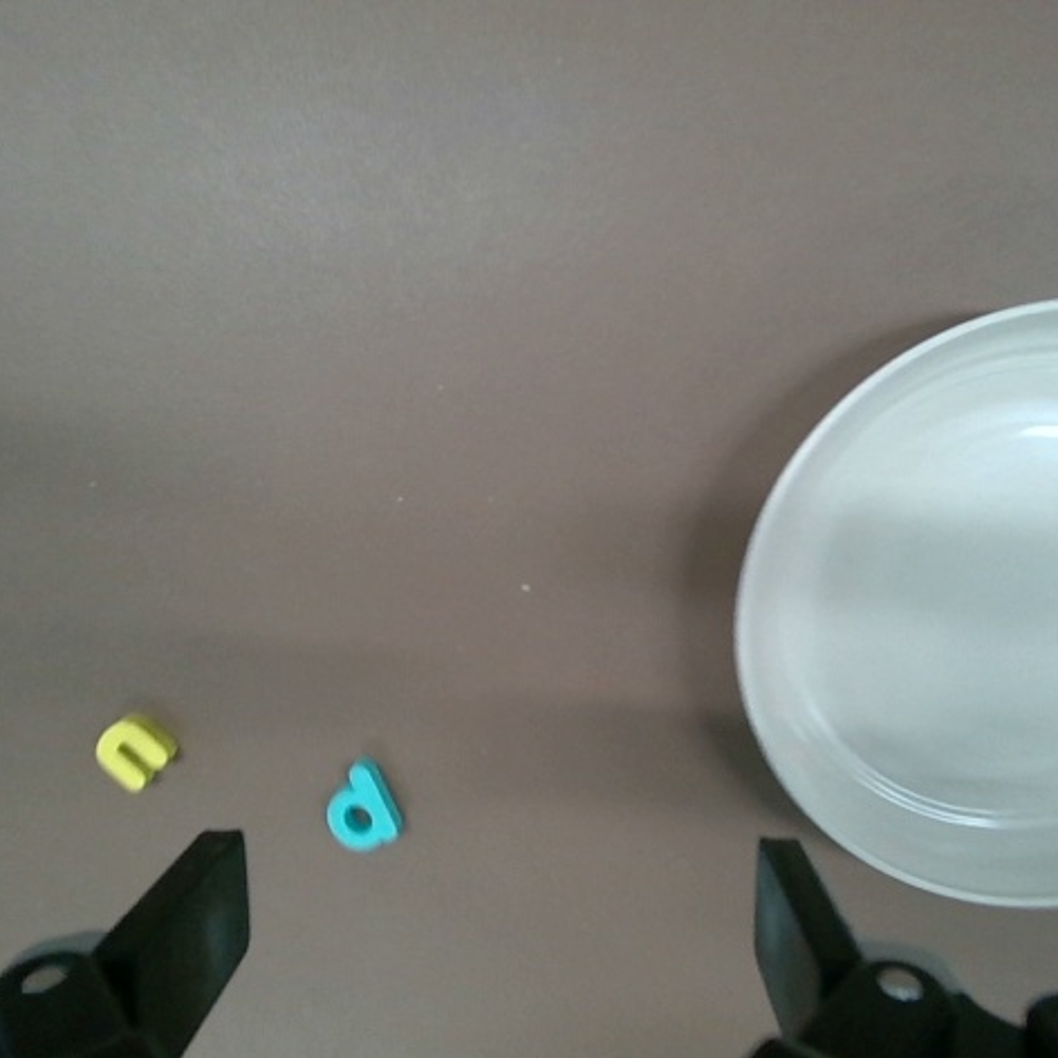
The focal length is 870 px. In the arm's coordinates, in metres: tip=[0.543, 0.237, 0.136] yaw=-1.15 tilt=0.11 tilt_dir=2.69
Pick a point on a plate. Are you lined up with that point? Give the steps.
Plate: pixel (1005, 615)
Where the gripper would land: (566, 632)
Offset right in the picture ≈ 0.148 m
Offset up in the picture ≈ 0.008 m
Picture right, in the arm's axes = (cos(yaw), sin(yaw)) = (cos(-1.15), sin(-1.15)) = (0.408, -0.913)
Picture up, in the arm's axes = (-sin(yaw), cos(yaw)) = (0.913, 0.408)
Move = offset right × picture right + offset up × picture up = 0.148 × (0.408, -0.913) + 0.008 × (0.913, 0.408) = (0.068, -0.132) m
Goal = tip + move = (0.543, 0.237) + (0.068, -0.132) = (0.611, 0.105) m
Length of the move = √(0.068² + (-0.132)²) = 0.148 m
Lined up (within 0.02 m)? 0.148 ≥ 0.02, so no
